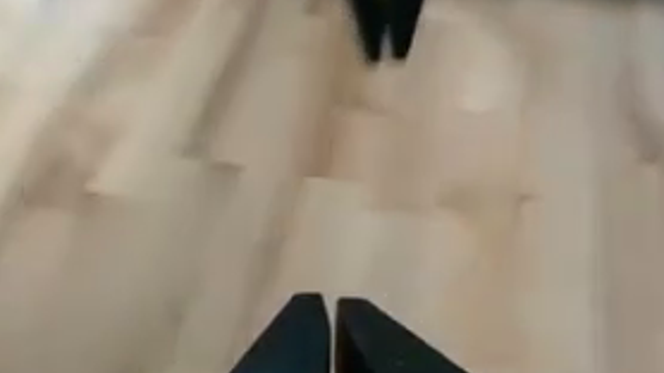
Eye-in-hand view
1. Give me the direct distance from the surface at x=161, y=84 to the surface at x=540, y=187.
Options: 13.0 cm | 19.0 cm | 27.8 cm | 8.8 cm
27.8 cm
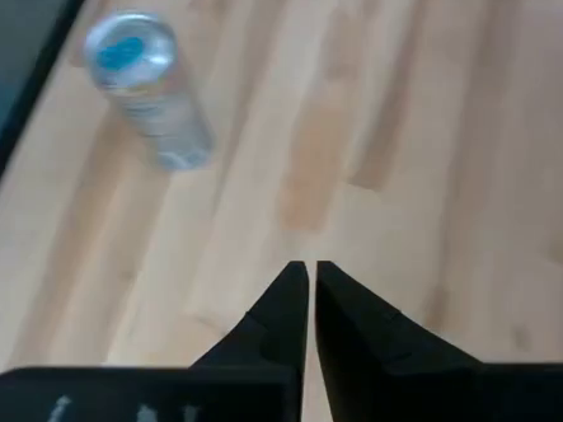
2. Give me the direct distance from the surface at x=454, y=121 to the surface at x=214, y=314.
Options: 50.5 cm | 26.6 cm | 14.0 cm | 7.4 cm
26.6 cm
